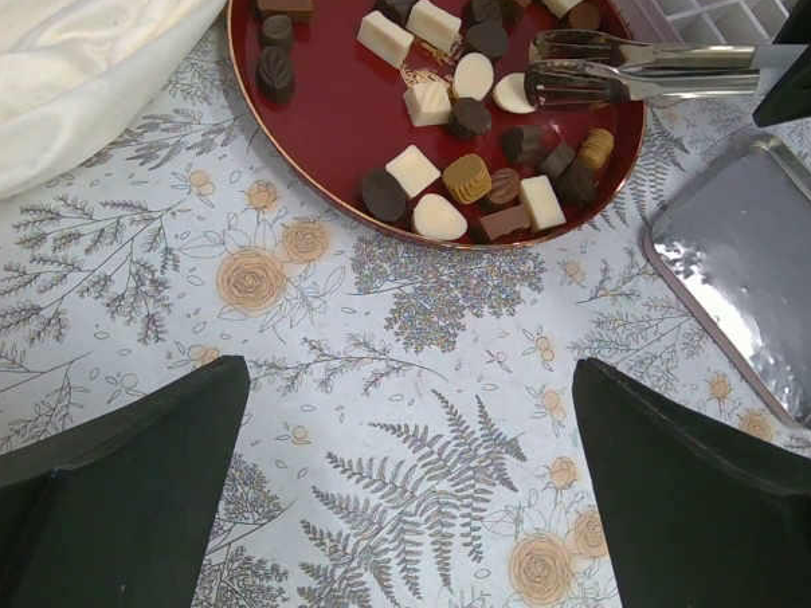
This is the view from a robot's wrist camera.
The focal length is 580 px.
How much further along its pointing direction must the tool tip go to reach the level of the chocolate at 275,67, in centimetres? ~26.2 centimetres
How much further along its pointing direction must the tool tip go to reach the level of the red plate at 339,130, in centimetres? ~24.3 centimetres
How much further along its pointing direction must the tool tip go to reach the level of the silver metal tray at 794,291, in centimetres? ~20.3 centimetres
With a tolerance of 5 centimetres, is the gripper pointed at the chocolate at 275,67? nope
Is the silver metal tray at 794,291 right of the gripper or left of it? right
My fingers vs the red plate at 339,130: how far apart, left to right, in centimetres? left by 5.1 centimetres
